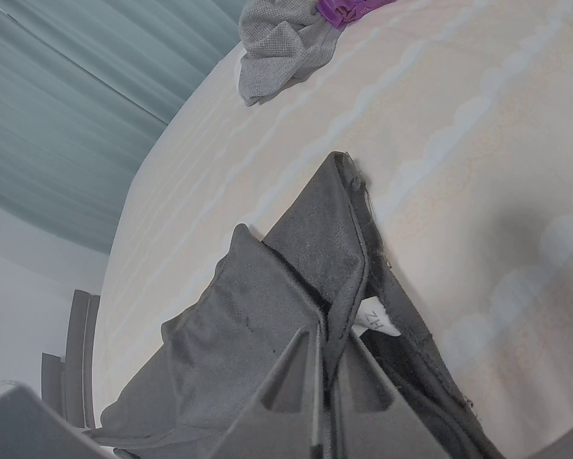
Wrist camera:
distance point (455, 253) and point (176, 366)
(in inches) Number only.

8.1

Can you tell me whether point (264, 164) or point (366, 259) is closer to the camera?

point (366, 259)

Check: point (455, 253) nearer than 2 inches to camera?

no

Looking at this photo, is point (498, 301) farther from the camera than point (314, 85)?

no

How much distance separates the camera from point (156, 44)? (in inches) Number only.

37.2

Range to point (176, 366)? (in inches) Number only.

6.2

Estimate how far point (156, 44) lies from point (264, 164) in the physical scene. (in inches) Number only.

57.0

